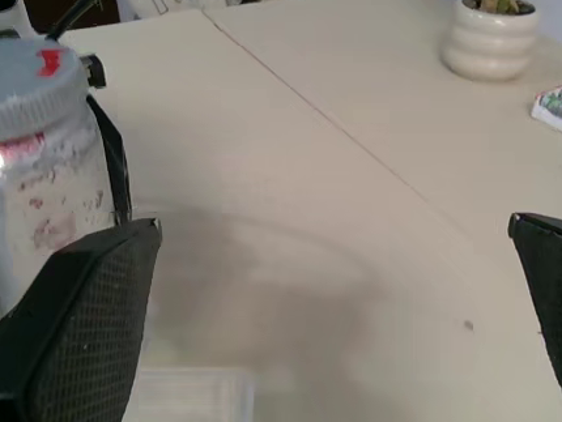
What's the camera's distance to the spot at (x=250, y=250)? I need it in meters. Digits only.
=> 0.361
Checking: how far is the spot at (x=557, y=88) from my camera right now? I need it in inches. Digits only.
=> 20.4
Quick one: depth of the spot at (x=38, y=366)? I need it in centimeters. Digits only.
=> 5.9
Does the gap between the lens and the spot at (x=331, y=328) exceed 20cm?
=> Yes.
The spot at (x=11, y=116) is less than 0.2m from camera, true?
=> Yes.
